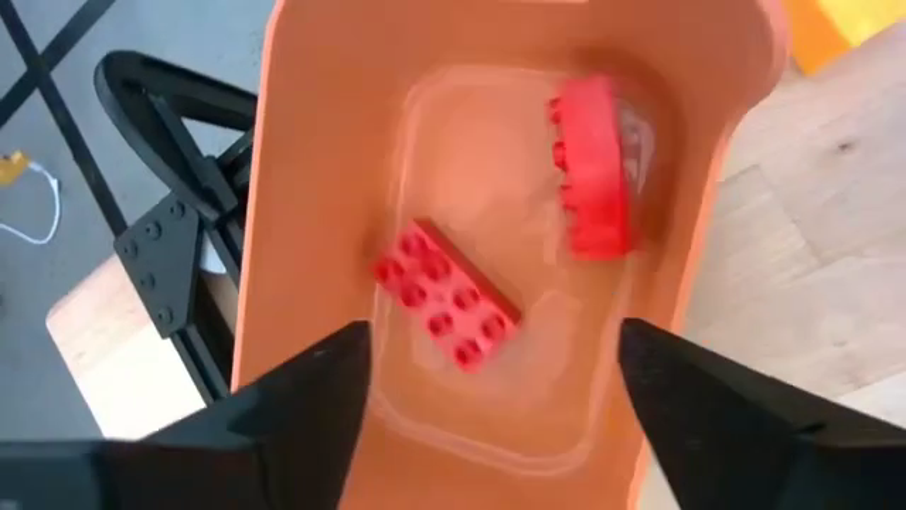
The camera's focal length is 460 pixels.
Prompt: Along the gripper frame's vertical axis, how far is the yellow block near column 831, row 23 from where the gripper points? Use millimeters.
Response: Up: 79mm

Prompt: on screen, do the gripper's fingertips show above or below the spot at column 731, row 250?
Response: Below

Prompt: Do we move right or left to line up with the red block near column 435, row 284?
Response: Left

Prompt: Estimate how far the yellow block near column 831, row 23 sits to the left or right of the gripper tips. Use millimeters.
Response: Right: 120mm

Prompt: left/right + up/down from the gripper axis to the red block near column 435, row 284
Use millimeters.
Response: Left: 19mm, down: 20mm

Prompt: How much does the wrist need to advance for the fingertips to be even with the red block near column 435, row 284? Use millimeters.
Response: Approx. 82mm

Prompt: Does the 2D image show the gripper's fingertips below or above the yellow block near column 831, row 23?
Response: Below

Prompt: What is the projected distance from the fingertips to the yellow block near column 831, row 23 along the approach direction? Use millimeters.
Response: Approx. 80mm

